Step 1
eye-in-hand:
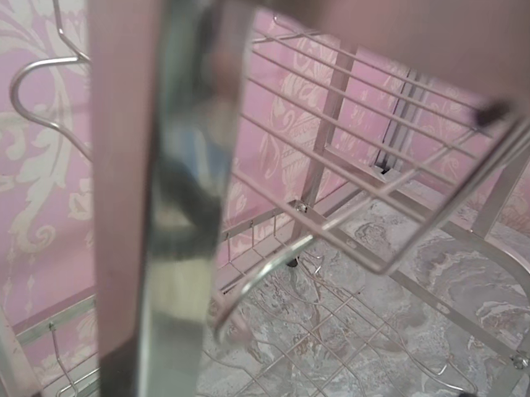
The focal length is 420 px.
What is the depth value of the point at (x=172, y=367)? Approx. 7.4 centimeters.
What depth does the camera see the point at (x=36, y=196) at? Approx. 26.0 centimeters.
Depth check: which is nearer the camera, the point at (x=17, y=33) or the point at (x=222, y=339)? The point at (x=17, y=33).
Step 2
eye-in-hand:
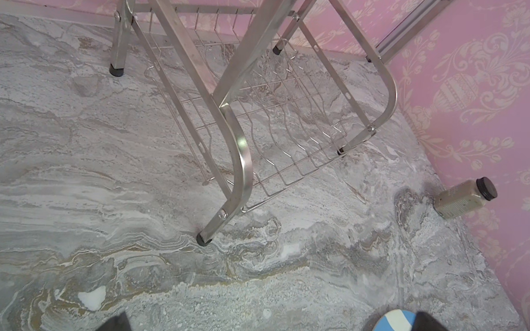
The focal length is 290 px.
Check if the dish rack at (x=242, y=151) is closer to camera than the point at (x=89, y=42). Yes.
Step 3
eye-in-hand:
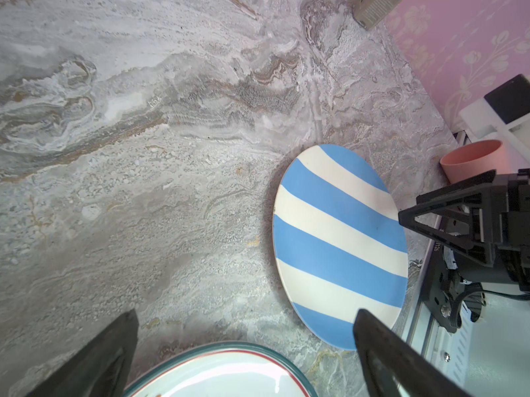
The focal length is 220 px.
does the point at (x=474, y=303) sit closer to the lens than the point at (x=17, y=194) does No.
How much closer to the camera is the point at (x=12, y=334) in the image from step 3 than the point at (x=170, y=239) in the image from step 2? 20.4 centimeters.
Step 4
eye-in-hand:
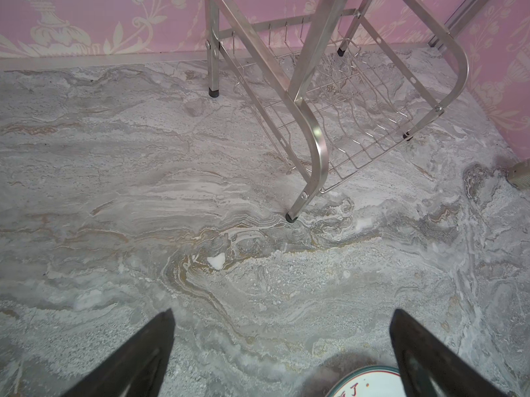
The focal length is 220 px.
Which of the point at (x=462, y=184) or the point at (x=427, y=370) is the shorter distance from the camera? The point at (x=427, y=370).
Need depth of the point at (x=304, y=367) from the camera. Approx. 26.0 centimeters.
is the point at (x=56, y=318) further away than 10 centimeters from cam Yes.
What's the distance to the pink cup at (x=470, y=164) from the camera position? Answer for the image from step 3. Approx. 38.0 centimeters.
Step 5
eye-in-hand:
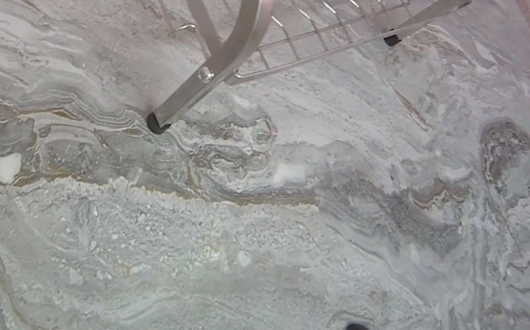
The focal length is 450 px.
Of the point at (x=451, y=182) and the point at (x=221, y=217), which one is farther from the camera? The point at (x=451, y=182).
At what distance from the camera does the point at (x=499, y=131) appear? Approx. 61.5 centimeters.
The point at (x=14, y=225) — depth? Approx. 24.6 centimeters.
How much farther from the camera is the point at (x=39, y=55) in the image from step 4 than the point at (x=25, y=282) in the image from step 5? 10.4 centimeters.
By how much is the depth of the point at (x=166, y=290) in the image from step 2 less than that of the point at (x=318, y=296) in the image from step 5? 9.0 centimeters.
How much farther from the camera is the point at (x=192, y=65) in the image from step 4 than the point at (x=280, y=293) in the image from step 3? 17.6 centimeters.
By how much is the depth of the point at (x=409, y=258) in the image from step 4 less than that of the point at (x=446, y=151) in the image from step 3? 12.6 centimeters.
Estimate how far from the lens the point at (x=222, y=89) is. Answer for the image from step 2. Approx. 21.9 centimeters.
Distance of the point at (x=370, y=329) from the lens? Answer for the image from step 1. Approx. 44.9 centimeters.
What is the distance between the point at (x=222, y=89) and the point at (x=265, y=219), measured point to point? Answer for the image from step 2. Approx. 21.2 centimeters.
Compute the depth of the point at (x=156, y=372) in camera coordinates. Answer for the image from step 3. Approx. 12.6 centimeters.
